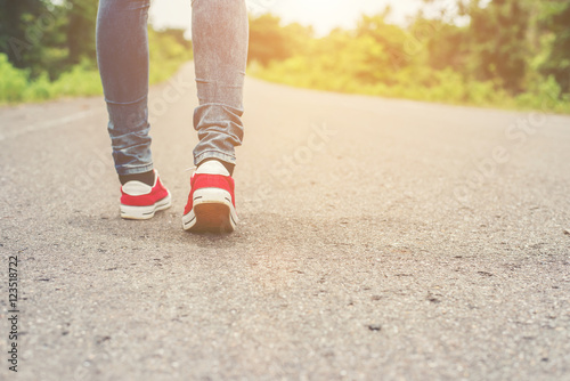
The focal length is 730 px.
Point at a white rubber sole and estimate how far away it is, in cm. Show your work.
Location: (211, 212)
Edge pixels: (182, 220), (233, 207)
Apparent size = √((233 − 182)² + (220 − 207)²) = 53 px
Actual size ≈ 9.5 cm
Depth = focal length × actual size / apparent size = 730 × 9.5 / 53 = 130.8 cm
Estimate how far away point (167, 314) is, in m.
1.07
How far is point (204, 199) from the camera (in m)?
1.31
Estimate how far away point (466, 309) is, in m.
1.11
